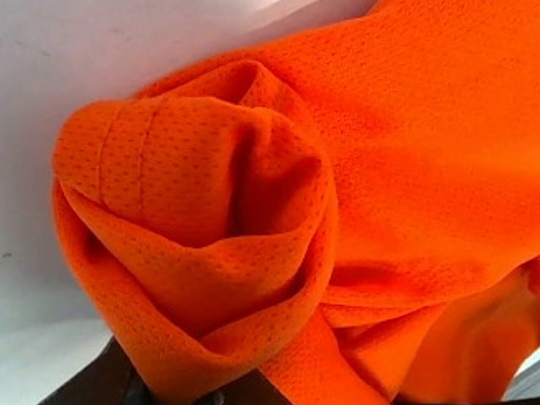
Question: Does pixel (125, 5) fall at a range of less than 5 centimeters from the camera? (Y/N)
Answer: N

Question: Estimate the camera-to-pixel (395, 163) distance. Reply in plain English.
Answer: The distance from the camera to pixel (395, 163) is 13.5 centimeters.

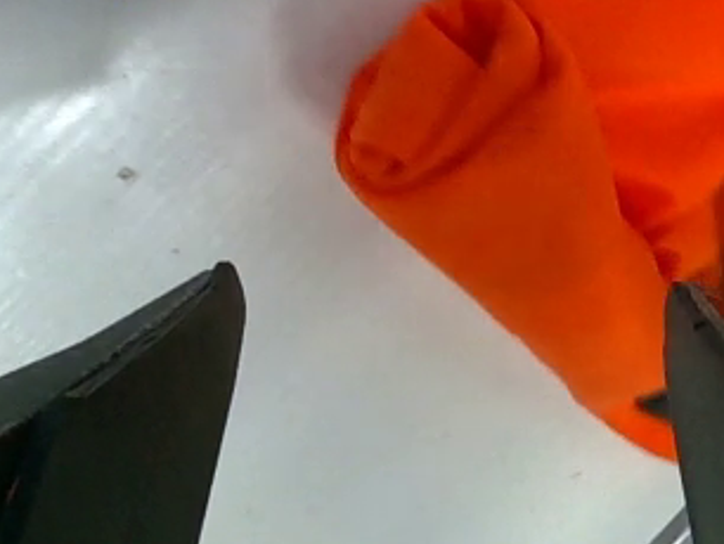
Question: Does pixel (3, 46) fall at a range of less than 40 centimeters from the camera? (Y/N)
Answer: Y

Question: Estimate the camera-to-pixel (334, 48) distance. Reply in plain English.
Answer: The distance from the camera to pixel (334, 48) is 20.4 centimeters.

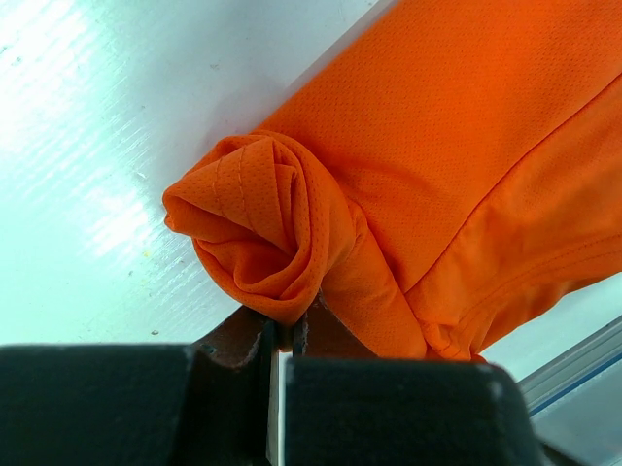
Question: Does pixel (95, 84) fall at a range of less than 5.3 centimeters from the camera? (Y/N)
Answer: N

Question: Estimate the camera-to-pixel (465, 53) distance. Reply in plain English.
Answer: The distance from the camera to pixel (465, 53) is 12.7 centimeters.

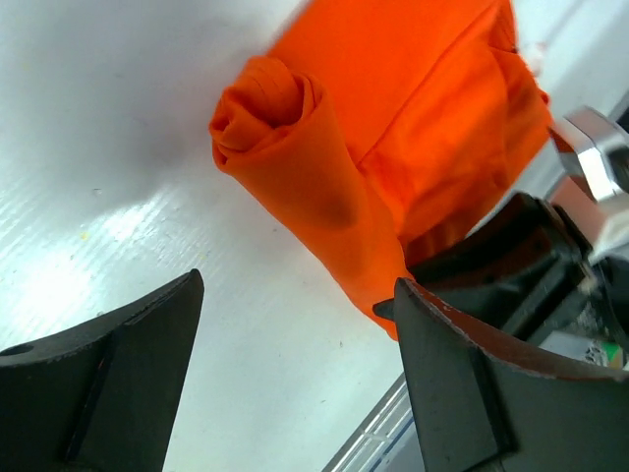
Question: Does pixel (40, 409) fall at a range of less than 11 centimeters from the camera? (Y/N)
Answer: Y

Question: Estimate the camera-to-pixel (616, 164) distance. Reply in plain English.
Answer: The distance from the camera to pixel (616, 164) is 19.5 centimeters.

